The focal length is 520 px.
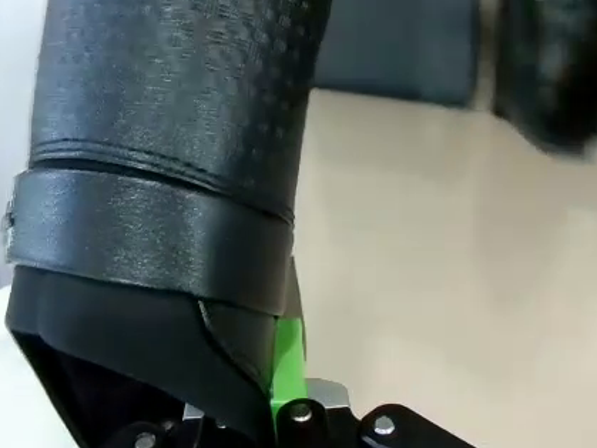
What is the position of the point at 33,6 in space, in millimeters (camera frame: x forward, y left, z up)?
(1762, 1057, 875)

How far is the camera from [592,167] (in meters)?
0.37

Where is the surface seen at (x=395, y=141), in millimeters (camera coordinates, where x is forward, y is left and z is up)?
(425, -82, 68)

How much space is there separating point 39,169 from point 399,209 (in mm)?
371

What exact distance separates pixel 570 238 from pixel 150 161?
0.39 m

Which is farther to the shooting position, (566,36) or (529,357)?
(529,357)

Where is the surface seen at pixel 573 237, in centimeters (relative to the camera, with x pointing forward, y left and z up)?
(38.3, -22.5, -1.2)

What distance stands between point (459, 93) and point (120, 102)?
294 millimetres

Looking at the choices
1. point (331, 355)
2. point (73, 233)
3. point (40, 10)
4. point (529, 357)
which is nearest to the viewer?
point (73, 233)

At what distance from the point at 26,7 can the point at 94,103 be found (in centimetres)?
217.2

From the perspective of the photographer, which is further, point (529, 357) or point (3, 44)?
point (3, 44)

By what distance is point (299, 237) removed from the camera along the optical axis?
1.572 ft

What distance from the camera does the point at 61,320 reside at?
0.283 ft

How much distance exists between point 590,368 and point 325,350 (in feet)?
0.83

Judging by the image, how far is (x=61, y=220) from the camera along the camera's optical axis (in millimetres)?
87

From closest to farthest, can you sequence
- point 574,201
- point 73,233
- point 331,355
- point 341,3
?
point 73,233 → point 341,3 → point 574,201 → point 331,355

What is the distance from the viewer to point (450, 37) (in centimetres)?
32.2

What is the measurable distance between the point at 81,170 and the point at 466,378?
1.418 ft

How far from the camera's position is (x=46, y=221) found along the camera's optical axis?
3.45 inches

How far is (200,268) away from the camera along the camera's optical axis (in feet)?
0.30

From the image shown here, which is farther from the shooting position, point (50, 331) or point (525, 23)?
point (525, 23)

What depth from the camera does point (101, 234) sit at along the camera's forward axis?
86 mm

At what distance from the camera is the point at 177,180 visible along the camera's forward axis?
91mm
